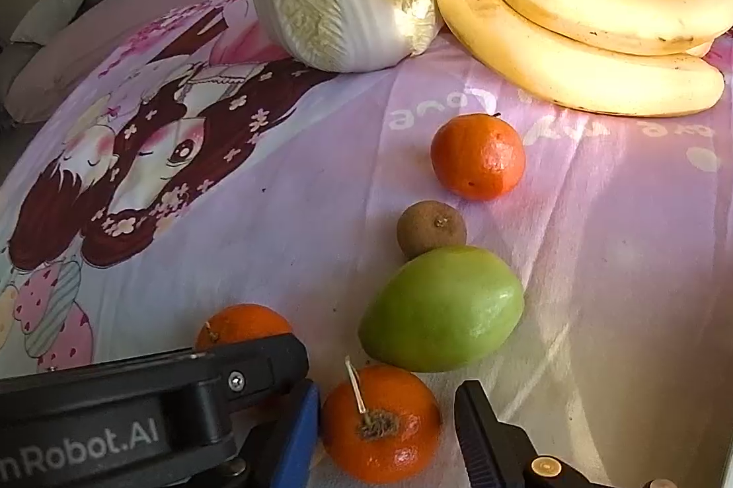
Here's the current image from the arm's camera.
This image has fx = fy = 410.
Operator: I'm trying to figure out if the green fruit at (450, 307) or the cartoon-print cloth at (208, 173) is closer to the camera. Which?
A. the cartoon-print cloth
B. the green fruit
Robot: B.
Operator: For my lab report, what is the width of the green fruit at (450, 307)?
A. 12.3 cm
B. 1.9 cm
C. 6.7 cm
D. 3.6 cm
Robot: D.
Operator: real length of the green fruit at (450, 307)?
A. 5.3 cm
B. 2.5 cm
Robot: A.
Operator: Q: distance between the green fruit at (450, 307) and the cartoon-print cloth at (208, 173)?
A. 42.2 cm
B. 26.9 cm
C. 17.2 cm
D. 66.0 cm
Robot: C.
